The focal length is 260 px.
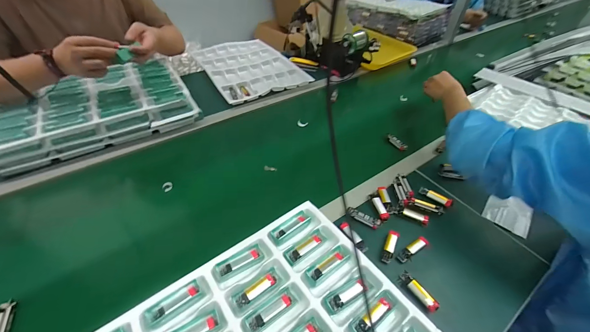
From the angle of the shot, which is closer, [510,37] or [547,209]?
[547,209]

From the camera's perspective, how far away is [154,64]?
826mm

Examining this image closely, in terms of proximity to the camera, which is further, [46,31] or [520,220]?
[46,31]

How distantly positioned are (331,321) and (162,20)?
100.8 centimetres

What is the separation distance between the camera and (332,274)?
43.8 centimetres

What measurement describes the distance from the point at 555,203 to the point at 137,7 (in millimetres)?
1142

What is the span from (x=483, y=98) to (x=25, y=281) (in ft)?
4.572

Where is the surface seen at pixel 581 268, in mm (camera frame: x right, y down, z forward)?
(465, 167, 428)

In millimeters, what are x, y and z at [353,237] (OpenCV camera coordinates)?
(110, 134, 493)

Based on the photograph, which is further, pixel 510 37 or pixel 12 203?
pixel 510 37

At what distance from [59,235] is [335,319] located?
85.1 centimetres

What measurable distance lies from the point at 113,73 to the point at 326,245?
0.791 metres

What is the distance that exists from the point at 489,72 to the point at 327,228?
2.692 ft

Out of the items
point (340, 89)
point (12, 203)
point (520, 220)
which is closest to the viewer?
point (520, 220)

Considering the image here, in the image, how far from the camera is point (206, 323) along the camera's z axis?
15.03 inches

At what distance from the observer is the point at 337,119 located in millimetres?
947

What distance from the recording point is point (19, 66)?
61.1cm

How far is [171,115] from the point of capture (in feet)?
2.312

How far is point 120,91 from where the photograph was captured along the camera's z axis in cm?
72.3

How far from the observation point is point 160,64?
82.7 centimetres

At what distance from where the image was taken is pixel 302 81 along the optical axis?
90.4 cm

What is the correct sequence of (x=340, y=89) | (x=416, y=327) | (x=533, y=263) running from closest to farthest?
(x=416, y=327)
(x=533, y=263)
(x=340, y=89)

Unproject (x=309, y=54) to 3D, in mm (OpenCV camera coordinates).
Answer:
(56, -434, 1027)
